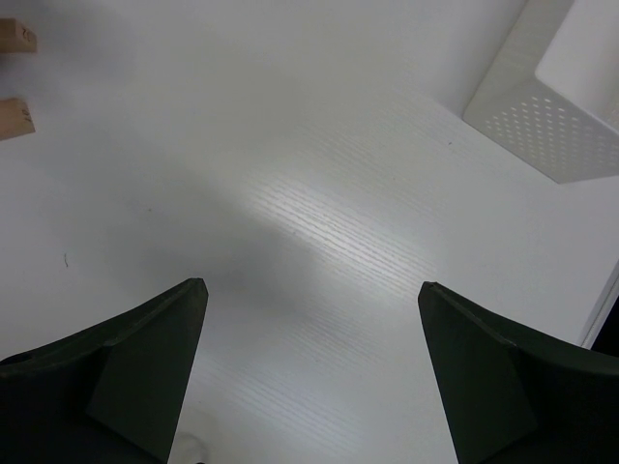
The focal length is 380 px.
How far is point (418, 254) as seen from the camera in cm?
34.3

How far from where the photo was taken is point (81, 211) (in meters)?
0.313

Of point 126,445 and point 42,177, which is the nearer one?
point 126,445

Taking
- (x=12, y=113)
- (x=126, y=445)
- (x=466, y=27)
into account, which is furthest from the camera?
(x=466, y=27)

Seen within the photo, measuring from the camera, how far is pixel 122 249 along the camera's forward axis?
31.6 centimetres

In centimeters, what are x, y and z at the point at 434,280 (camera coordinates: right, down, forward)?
(10.7, 4.0, 34.5)

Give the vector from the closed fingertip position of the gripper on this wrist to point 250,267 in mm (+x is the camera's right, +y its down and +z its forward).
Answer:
(-54, 5, 179)

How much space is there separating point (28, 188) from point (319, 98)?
253 millimetres

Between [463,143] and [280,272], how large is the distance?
202 mm

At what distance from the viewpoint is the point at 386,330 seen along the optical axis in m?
0.341

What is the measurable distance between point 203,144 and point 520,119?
0.257 m

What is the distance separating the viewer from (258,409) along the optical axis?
0.331 m

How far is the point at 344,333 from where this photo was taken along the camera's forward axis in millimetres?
337

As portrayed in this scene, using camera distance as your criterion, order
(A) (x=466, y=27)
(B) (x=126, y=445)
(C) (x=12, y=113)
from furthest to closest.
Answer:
(A) (x=466, y=27) > (C) (x=12, y=113) > (B) (x=126, y=445)

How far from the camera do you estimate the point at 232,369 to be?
1.076 ft

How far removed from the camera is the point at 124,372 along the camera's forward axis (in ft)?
0.287

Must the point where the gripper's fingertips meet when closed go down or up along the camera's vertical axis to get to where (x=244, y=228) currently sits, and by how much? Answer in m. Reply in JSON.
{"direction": "up", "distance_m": 0.028}

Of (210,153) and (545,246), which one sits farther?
(545,246)

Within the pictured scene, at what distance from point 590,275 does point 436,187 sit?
176 millimetres

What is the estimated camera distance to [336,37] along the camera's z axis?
0.331 meters

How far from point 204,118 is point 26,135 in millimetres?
144

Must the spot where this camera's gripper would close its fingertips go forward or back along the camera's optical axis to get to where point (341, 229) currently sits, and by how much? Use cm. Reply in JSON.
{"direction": "forward", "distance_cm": 18.6}

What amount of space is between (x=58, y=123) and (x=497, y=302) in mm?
412

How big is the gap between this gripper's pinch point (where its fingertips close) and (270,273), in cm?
18.5

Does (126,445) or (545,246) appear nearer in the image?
(126,445)

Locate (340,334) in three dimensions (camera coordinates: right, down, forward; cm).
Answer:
(2.2, 8.7, 33.7)

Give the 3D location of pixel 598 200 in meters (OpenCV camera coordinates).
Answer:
(0.269, -0.035, 0.360)
